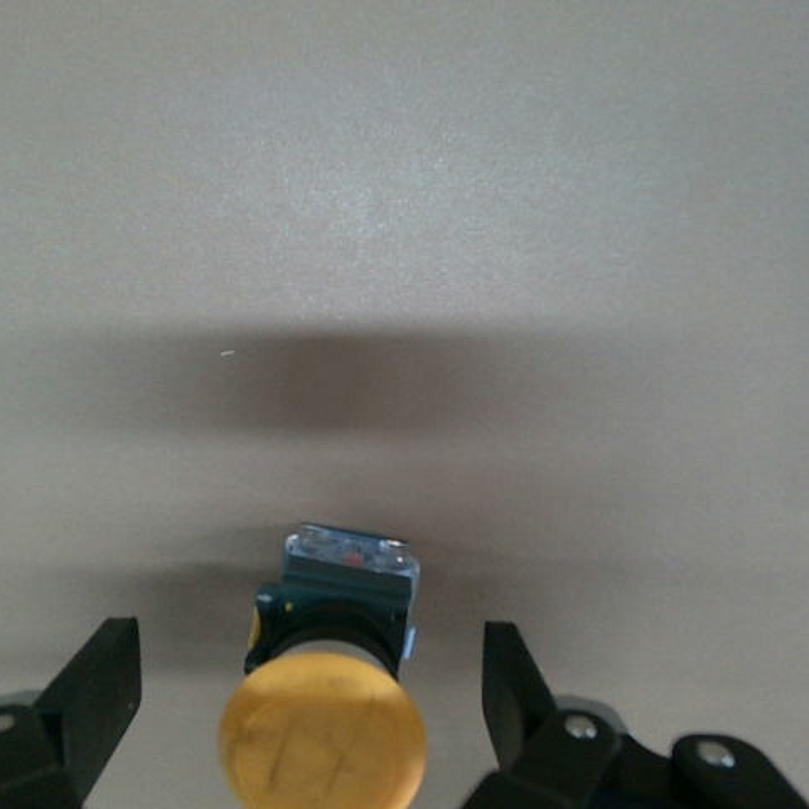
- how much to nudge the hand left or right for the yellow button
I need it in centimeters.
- Around 0.3 centimeters to the right.
